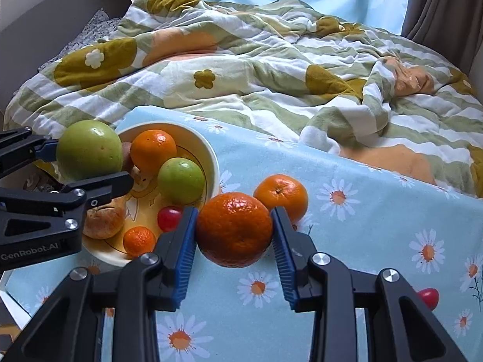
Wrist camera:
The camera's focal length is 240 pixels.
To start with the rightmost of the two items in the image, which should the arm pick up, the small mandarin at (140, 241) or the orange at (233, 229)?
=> the orange
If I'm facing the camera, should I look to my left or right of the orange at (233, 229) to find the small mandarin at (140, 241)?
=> right
